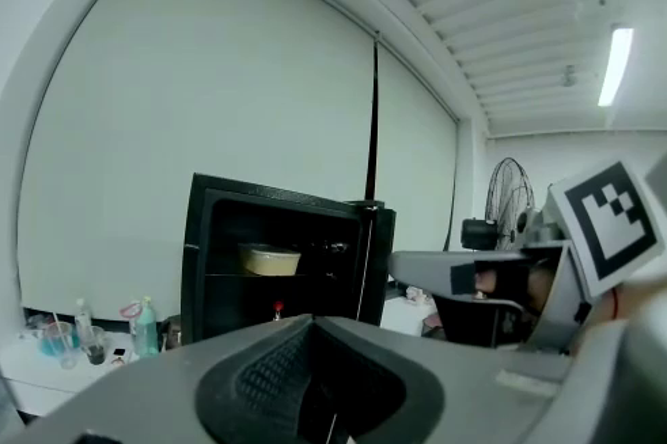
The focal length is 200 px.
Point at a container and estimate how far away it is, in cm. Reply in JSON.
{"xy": [269, 262], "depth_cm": 40.5}
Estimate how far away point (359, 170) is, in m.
1.247
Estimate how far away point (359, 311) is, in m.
0.455
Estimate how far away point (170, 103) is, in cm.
68.4
